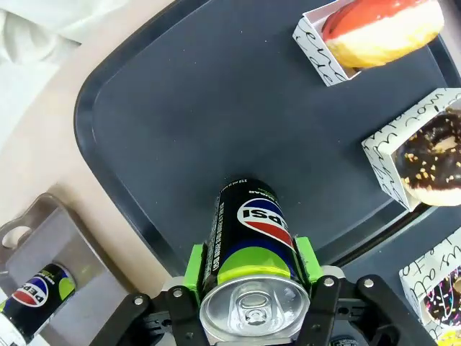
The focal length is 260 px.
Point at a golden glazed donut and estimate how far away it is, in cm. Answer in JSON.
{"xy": [370, 32], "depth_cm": 10.6}
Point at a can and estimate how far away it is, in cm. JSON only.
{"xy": [256, 298], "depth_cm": 10.4}
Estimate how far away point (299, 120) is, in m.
0.202
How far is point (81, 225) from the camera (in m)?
0.245
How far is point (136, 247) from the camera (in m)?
0.251
